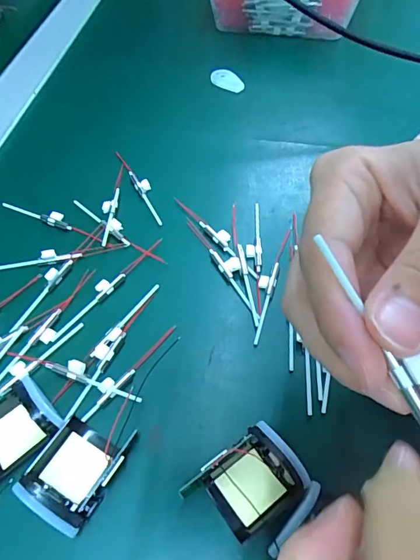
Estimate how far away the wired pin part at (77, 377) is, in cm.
22.9
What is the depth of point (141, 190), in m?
0.312
